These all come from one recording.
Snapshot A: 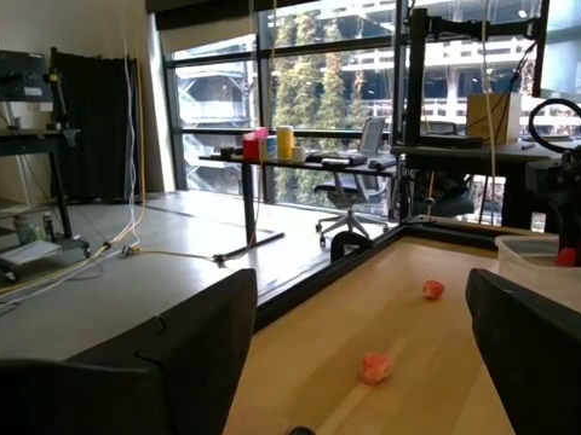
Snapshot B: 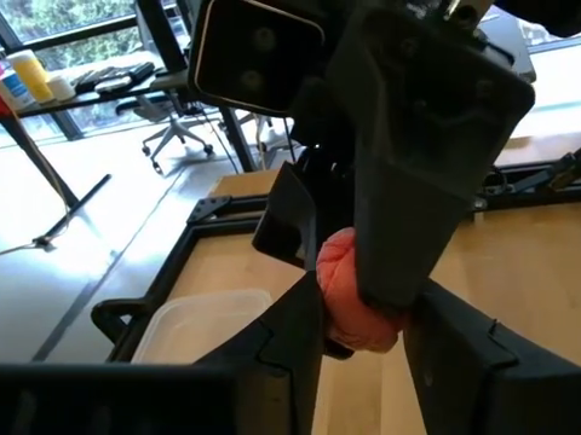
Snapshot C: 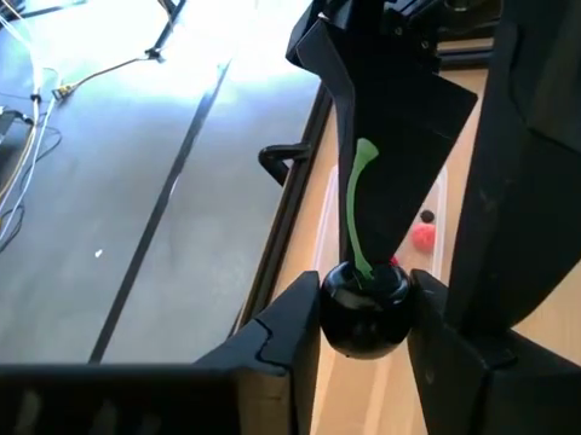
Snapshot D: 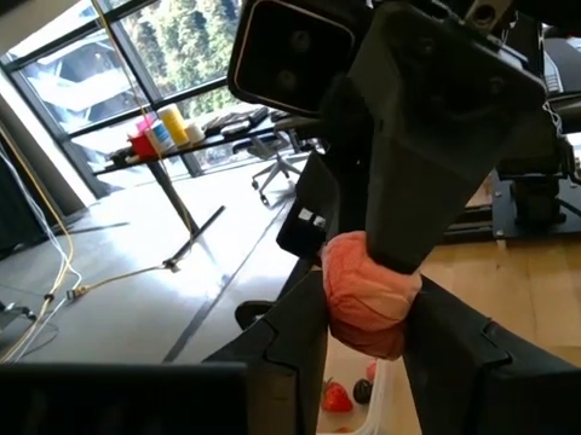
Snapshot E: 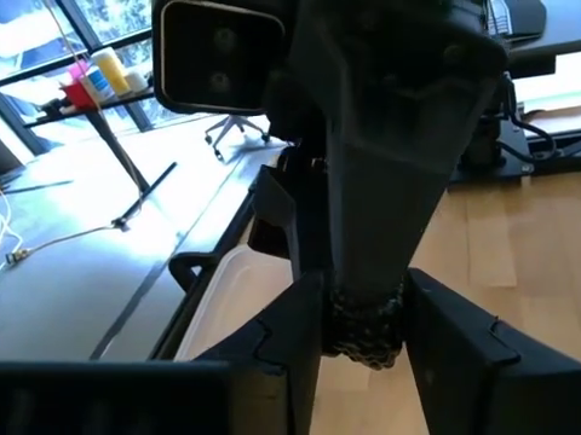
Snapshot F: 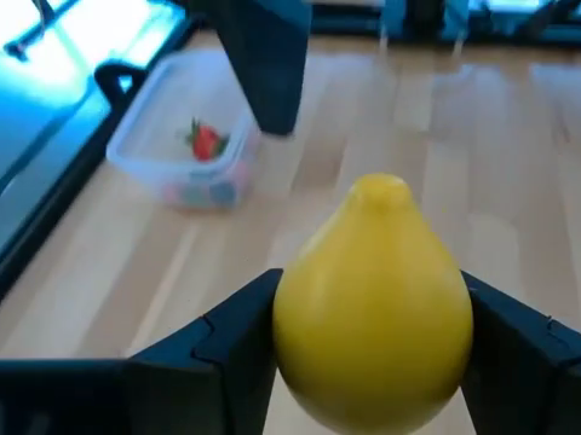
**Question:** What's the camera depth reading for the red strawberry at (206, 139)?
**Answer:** 1.5 ft

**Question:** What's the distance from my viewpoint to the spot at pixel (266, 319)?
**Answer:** 0.3 ft

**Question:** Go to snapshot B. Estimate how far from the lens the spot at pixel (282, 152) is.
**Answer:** 7.8 ft

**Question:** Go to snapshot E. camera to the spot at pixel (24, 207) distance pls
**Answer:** 11.5 ft

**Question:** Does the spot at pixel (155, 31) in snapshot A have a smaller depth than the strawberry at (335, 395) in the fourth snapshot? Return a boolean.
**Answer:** false

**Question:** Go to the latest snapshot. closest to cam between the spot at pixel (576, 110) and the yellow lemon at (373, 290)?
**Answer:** the yellow lemon at (373, 290)

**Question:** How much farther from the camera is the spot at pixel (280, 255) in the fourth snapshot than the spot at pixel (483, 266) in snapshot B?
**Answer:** 6.3 ft

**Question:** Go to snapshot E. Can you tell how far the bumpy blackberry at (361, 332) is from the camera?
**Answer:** 0.3 ft

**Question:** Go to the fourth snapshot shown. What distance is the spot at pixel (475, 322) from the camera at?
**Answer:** 0.2 ft

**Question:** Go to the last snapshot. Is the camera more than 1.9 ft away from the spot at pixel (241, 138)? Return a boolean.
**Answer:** false

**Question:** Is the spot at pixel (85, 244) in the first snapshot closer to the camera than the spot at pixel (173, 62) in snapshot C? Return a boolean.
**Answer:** false

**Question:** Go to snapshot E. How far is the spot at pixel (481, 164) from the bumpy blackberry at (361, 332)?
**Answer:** 1.6 ft

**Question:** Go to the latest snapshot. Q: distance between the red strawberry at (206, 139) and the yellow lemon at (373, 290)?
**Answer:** 1.3 ft

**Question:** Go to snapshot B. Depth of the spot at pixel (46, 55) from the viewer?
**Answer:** 9.9 ft

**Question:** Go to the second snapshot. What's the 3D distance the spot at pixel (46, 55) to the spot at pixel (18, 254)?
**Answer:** 5.0 ft

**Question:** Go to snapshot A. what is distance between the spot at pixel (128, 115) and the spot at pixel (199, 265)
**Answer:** 7.3 ft

